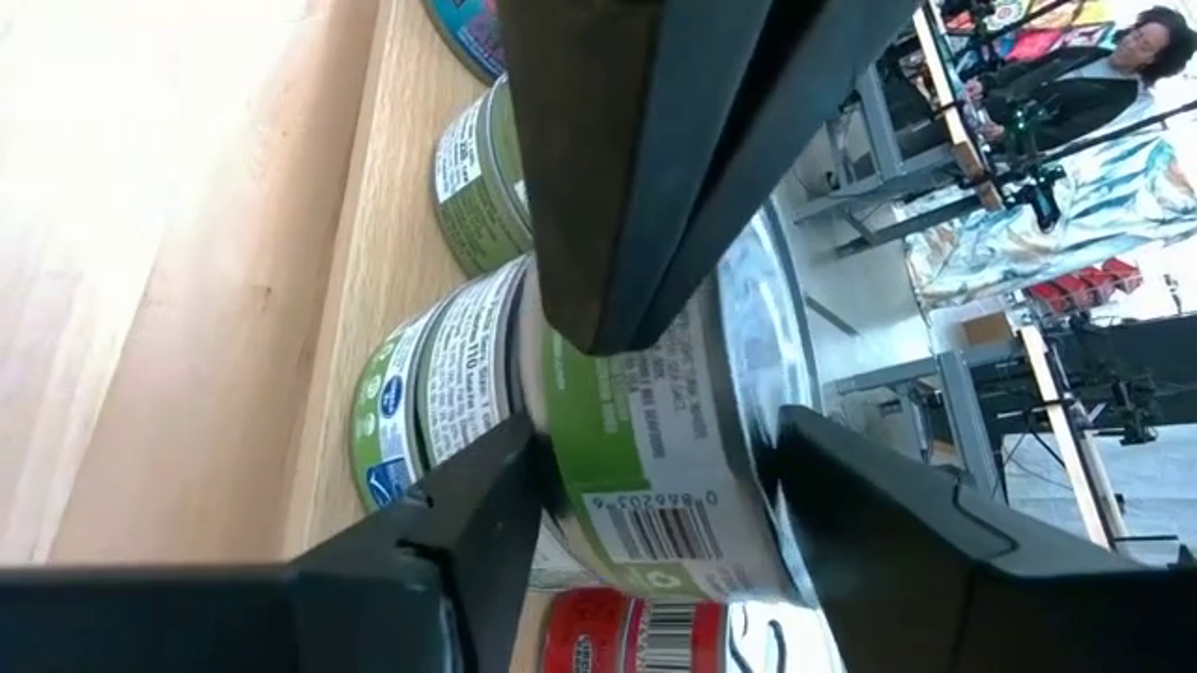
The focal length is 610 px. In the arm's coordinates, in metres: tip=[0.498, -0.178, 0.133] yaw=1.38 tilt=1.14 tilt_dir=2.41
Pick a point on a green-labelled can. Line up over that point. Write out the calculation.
Green-labelled can: pixel (646, 458)
Spot straight below the gripper: (652, 437)
Gap right in the picture ≈ -0.011 m
Gap up in the picture ≈ -0.009 m
Picture right, in the arm's axes = (cos(yaw), sin(yaw)) = (cos(1.38), sin(1.38)) = (0.190, 0.982)
Picture up, in the arm's axes = (-sin(yaw), cos(yaw)) = (-0.982, 0.190)
Move = gap right × picture right + gap up × picture up = -0.011 × (0.190, 0.982) + (-0.009) × (-0.982, 0.190) = (0.007, -0.013) m
Goal = tip + move = (0.498, -0.178) + (0.007, -0.013) = (0.505, -0.191) m
Length of the move = √(0.007² + (-0.013)²) = 0.015 m
Lined up already (within 0.02 m)? 0.015 < 0.02, so yes
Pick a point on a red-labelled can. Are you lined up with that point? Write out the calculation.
Red-labelled can: pixel (636, 627)
Spot straight below the gripper: (652, 437)
Gap right in the picture ≈ 0.054 m (as if seen from straight overhead; perspective puts the point's pixel left of the landing spot)
Gap up in the picture ≈ -0.025 m
Picture right, in the arm's axes = (cos(yaw), sin(yaw)) = (cos(1.38), sin(1.38)) = (0.190, 0.982)
Picture up, in the arm's axes = (-sin(yaw), cos(yaw)) = (-0.982, 0.190)
Move = gap right × picture right + gap up × picture up = 0.054 × (0.190, 0.982) + (-0.025) × (-0.982, 0.190) = (0.035, 0.048) m
Goal = tip + move = (0.498, -0.178) + (0.035, 0.048) = (0.533, -0.130) m
Length of the move = √(0.035² + 0.048²) = 0.059 m
Lined up (within 0.02 m)? 0.059 ≥ 0.02, so no
